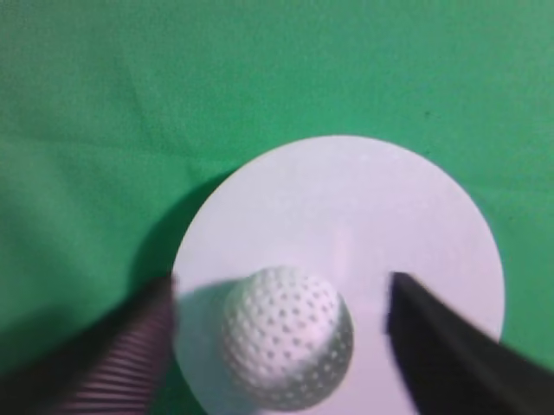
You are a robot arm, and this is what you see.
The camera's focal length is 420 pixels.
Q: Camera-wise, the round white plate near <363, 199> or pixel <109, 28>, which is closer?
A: The round white plate near <363, 199>
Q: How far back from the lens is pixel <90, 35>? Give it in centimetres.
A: 18.5 cm
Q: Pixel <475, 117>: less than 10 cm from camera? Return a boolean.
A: False
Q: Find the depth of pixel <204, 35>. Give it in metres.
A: 0.180 m
